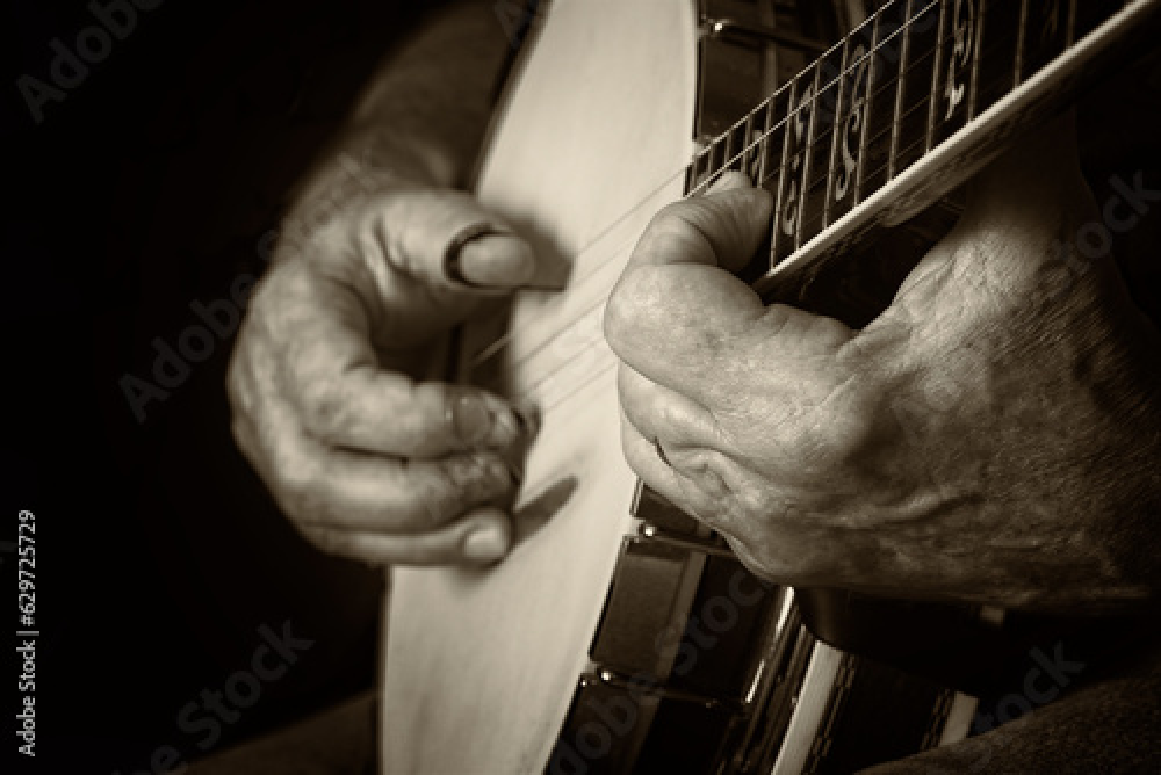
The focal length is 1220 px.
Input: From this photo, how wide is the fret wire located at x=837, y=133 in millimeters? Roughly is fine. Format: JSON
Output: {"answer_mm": 2}
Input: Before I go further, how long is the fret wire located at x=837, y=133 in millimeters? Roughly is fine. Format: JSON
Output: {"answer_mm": 45}
